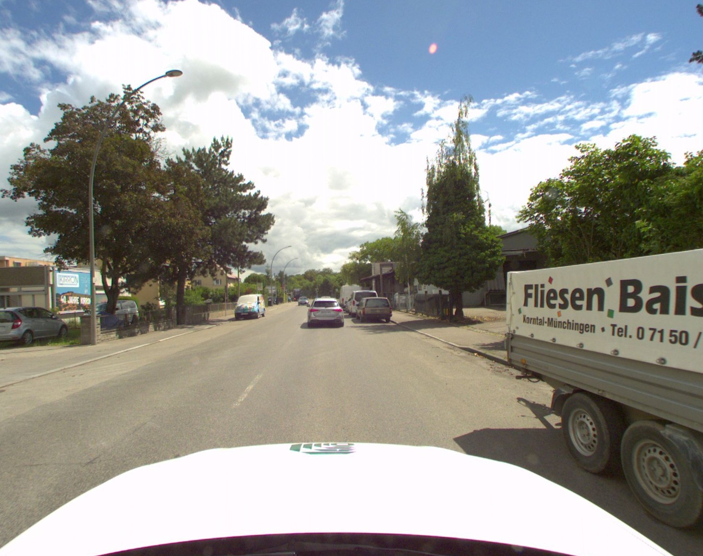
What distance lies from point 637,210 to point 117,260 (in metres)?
21.1

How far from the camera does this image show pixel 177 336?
1710 centimetres

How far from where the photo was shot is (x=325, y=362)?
8.88 meters

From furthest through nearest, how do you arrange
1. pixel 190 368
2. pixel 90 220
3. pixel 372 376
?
pixel 90 220, pixel 190 368, pixel 372 376

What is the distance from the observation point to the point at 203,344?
43.0ft

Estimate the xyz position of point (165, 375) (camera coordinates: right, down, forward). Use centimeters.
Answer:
(-397, 202, 792)

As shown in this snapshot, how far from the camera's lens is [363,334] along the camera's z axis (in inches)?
607

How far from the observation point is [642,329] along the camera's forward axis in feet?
9.51

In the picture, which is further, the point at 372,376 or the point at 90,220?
the point at 90,220

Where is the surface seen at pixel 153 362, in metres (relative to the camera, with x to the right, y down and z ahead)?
(-5.07, 2.12, 9.53)

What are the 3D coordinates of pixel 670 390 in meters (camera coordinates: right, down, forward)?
(2.00, 0.71, 2.68)

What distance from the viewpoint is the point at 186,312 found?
23.6 meters

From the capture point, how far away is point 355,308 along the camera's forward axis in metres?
27.4

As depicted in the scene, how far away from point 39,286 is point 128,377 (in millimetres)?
25926

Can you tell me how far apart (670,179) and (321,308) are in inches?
520

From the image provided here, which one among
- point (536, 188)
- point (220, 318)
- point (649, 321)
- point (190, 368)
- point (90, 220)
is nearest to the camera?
point (649, 321)

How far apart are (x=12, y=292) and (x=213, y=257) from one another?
1539cm

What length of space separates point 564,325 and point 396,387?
3324 mm

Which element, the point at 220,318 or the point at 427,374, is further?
the point at 220,318

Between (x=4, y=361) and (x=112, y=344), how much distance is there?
3764mm

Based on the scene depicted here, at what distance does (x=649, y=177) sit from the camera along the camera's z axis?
8474 mm

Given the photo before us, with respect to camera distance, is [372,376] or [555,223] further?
[555,223]

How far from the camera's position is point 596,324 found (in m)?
3.36
